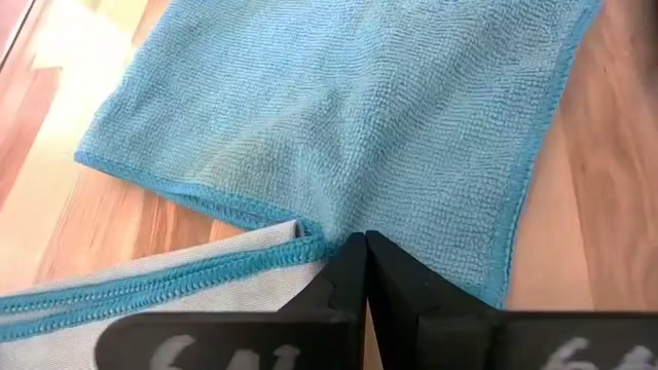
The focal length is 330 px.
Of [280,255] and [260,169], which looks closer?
[280,255]

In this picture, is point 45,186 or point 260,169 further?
point 45,186

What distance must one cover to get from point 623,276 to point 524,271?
2.5cm

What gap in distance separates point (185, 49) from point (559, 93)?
0.166 m

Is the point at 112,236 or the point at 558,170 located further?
the point at 112,236

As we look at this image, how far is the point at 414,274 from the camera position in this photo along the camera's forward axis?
73 mm

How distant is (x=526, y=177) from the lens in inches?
4.22

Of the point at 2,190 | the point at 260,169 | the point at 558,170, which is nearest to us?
the point at 558,170

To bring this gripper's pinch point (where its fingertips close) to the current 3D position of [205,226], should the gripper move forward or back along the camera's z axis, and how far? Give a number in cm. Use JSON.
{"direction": "forward", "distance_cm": 2.5}

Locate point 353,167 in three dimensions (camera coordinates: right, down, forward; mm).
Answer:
(7, -7, 117)

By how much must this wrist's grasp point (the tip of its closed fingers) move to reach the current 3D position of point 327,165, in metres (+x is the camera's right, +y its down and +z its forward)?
(-0.012, -0.027, 0.011)

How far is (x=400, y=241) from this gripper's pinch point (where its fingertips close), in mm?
13

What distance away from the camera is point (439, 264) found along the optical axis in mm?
104

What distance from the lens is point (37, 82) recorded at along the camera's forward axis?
20.7 cm

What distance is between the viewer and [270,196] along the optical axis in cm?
12.6

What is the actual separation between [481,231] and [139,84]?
164 mm

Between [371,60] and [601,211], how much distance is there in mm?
94

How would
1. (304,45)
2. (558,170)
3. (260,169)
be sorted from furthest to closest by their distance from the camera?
(304,45) → (260,169) → (558,170)

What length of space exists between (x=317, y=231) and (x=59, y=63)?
0.704ft

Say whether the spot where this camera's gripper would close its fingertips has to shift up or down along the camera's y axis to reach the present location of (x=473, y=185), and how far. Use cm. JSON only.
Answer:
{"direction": "up", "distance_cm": 2.0}

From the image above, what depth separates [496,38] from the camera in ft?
0.410

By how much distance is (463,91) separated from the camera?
0.123 metres

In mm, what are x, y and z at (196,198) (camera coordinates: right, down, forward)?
(-55, 4, 135)

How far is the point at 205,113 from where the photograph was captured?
0.153 metres

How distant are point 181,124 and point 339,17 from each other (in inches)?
3.46

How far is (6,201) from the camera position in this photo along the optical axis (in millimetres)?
172

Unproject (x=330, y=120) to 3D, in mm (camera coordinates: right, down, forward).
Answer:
(-1, -26, 130)
